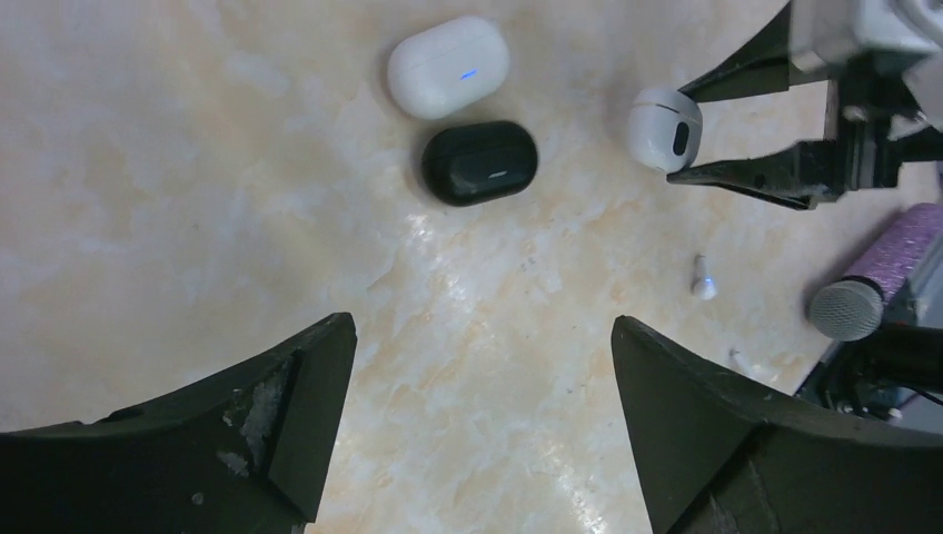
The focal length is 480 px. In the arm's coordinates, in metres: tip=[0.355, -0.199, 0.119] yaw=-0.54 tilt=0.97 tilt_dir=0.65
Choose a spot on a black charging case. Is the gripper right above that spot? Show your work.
Black charging case: at (479, 156)
Going straight down, the gripper lands at: (380, 307)
Gap right in the picture ≈ 0.043 m
Gap up in the picture ≈ 0.075 m
Picture right, in the arm's axes = (cos(yaw), sin(yaw)) = (cos(-0.54), sin(-0.54)) = (0.858, -0.514)
Picture up, in the arm's axes = (-sin(yaw), cos(yaw)) = (0.514, 0.858)
Move = gap right × picture right + gap up × picture up = 0.043 × (0.858, -0.514) + 0.075 × (0.514, 0.858) = (0.075, 0.042) m
New position = tip + move = (0.355, -0.199) + (0.075, 0.042) = (0.430, -0.157) m
Length of the move = √(0.075² + 0.042²) = 0.086 m
Lined up (within 0.02 m)? 0.086 ≥ 0.02, so no
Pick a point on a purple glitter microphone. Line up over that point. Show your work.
Purple glitter microphone: at (850, 303)
Going straight down, the gripper lands at: (380, 307)
Gap right in the picture ≈ 0.407 m
Gap up in the picture ≈ -0.010 m
Picture right, in the arm's axes = (cos(yaw), sin(yaw)) = (cos(-0.54), sin(-0.54)) = (0.858, -0.514)
Picture up, in the arm's axes = (-sin(yaw), cos(yaw)) = (0.514, 0.858)
Move = gap right × picture right + gap up × picture up = 0.407 × (0.858, -0.514) + (-0.010) × (0.514, 0.858) = (0.344, -0.218) m
New position = tip + move = (0.355, -0.199) + (0.344, -0.218) = (0.699, -0.417) m
Length of the move = √(0.344² + (-0.218)²) = 0.407 m
Already lined up (within 0.02 m)? 0.407 ≥ 0.02, so no
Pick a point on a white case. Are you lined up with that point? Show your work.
White case: at (449, 63)
Going straight down, the gripper lands at: (380, 307)
Gap right in the picture ≈ 0.025 m
Gap up in the picture ≈ 0.116 m
Picture right, in the arm's axes = (cos(yaw), sin(yaw)) = (cos(-0.54), sin(-0.54)) = (0.858, -0.514)
Picture up, in the arm's axes = (-sin(yaw), cos(yaw)) = (0.514, 0.858)
Move = gap right × picture right + gap up × picture up = 0.025 × (0.858, -0.514) + 0.116 × (0.514, 0.858) = (0.081, 0.087) m
New position = tip + move = (0.355, -0.199) + (0.081, 0.087) = (0.436, -0.112) m
Length of the move = √(0.081² + 0.087²) = 0.119 m
Lined up (within 0.02 m)? 0.119 ≥ 0.02, so no
